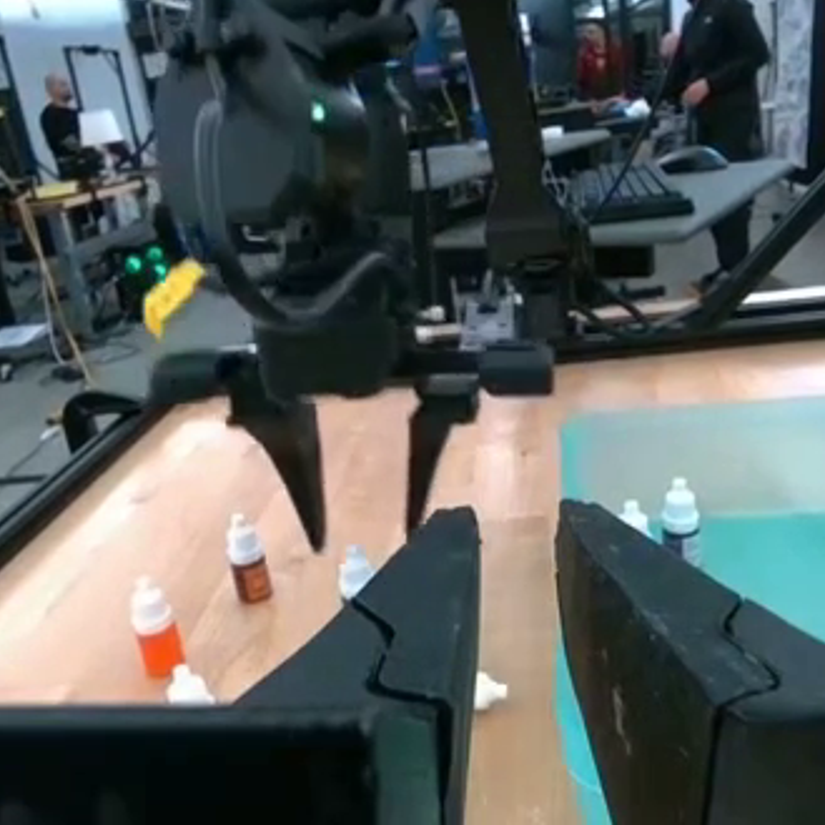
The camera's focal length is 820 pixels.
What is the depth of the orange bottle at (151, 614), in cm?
39.3
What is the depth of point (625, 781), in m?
0.078
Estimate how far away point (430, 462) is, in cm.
36.8
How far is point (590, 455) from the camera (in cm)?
45.5
